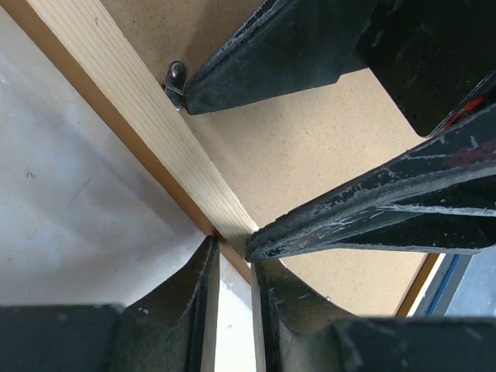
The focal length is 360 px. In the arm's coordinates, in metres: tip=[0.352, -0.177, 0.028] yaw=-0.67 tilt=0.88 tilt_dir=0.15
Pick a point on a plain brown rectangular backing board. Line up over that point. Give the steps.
Plain brown rectangular backing board: pixel (290, 144)
Going straight down, the gripper lands at: (234, 243)
Error right in the image: about 0.038 m
Error up in the image: about 0.038 m
Image right, in the arm's axes = (cos(yaw), sin(yaw)) = (cos(-0.67), sin(-0.67)) = (0.784, -0.621)
Image up, in the arm's axes = (-sin(yaw), cos(yaw)) = (0.621, 0.784)
Move = error right * image right + error up * image up = 0.038 * (0.784, -0.621) + 0.038 * (0.621, 0.784) = (0.053, 0.006) m
Goal = tip + move = (0.352, -0.177) + (0.053, 0.006) = (0.405, -0.171) m
Length of the move = sqrt(0.053^2 + 0.006^2) = 0.053 m
Lined up before the move (within 0.02 m)? 0.053 >= 0.02, so no
